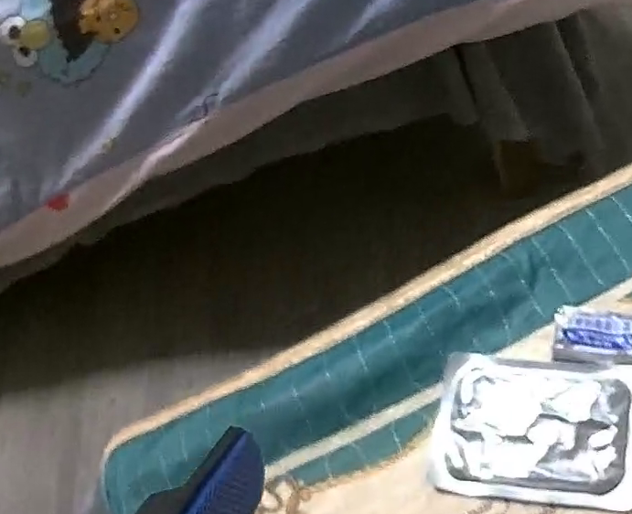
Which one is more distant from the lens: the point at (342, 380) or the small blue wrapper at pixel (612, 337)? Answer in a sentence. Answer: Given the point at (342, 380) and the small blue wrapper at pixel (612, 337), the farther one from the lens is the point at (342, 380).
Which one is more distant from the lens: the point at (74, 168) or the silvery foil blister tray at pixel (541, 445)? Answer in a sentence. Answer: Given the point at (74, 168) and the silvery foil blister tray at pixel (541, 445), the farther one from the lens is the point at (74, 168).
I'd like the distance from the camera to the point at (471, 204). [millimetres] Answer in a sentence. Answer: The camera is separated from the point at (471, 204) by 632 mm.
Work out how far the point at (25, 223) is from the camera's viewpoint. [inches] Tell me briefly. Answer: The depth of the point at (25, 223) is 22.5 in.
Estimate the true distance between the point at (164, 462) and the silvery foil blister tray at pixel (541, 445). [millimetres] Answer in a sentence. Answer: The distance separating the point at (164, 462) and the silvery foil blister tray at pixel (541, 445) is roughly 208 mm.
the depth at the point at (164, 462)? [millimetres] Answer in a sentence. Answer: The z-distance from the camera to the point at (164, 462) is 304 mm.
